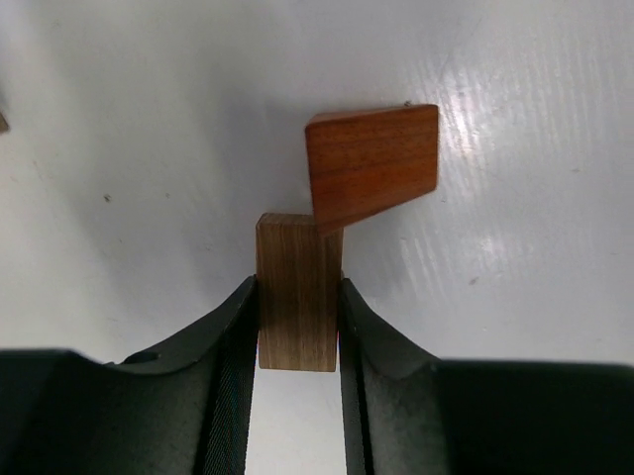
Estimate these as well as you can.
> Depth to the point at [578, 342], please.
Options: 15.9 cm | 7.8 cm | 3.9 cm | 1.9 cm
15.9 cm
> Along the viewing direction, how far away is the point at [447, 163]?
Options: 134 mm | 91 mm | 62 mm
134 mm
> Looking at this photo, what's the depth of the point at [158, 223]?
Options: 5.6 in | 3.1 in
5.6 in
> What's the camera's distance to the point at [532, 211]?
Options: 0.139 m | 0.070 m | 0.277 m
0.139 m
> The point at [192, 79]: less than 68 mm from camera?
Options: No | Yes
No
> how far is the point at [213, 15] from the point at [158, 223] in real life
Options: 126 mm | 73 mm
73 mm
